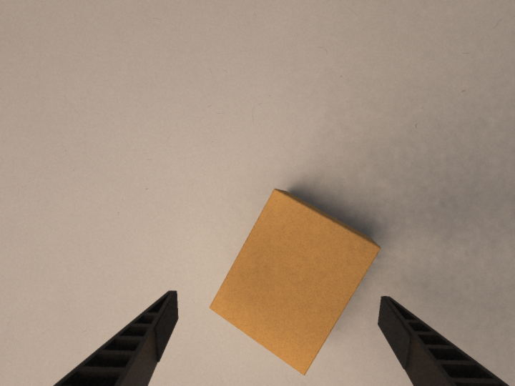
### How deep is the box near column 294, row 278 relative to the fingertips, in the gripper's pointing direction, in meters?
0.042

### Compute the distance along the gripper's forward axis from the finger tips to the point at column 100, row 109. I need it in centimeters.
18.0

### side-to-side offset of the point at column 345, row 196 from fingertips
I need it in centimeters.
right 6.2

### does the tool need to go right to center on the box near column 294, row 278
yes

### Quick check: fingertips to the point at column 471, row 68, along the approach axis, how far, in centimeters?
10.5

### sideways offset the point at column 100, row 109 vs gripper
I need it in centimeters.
left 18.2

